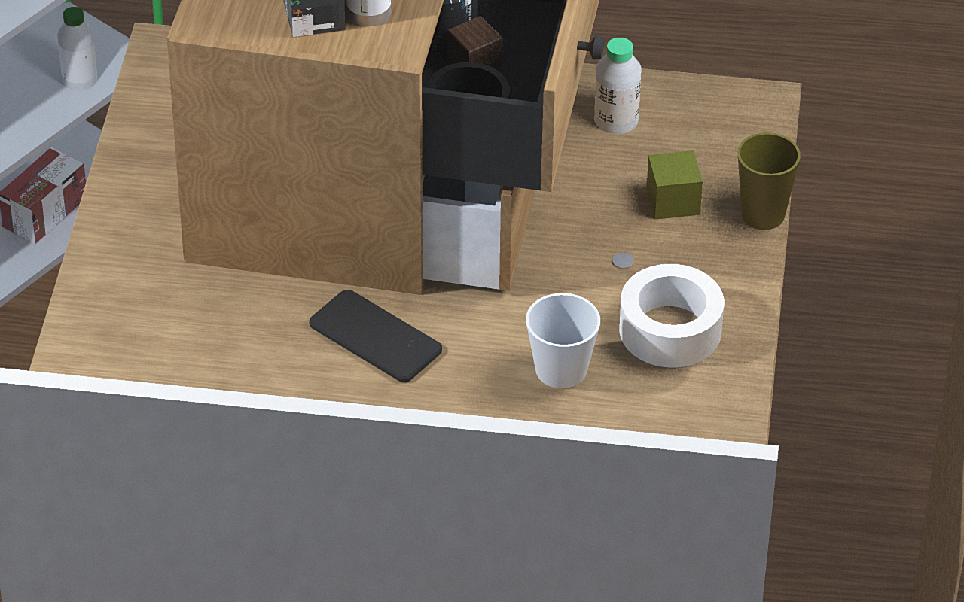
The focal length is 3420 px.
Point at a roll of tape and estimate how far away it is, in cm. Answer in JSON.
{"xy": [667, 337], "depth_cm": 375.4}
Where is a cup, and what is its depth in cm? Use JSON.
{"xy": [562, 338], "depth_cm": 379.0}
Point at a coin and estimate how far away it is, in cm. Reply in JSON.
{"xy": [623, 260], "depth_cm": 390.2}
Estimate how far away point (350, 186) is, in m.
3.763
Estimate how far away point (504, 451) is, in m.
3.520
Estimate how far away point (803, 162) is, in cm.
537.9
